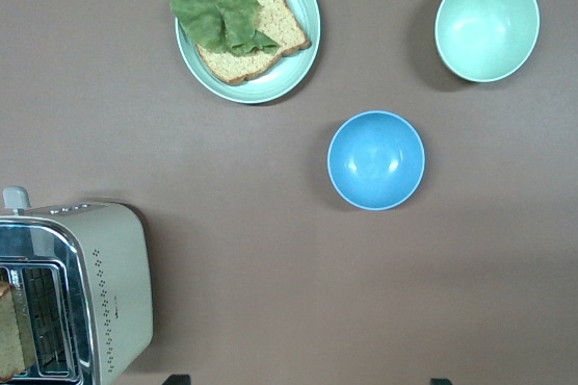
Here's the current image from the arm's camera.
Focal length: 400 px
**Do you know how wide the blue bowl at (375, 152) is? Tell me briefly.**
Probably around 13.5 centimeters.

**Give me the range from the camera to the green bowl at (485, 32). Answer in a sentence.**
The green bowl at (485, 32) sits about 56.2 centimeters away.

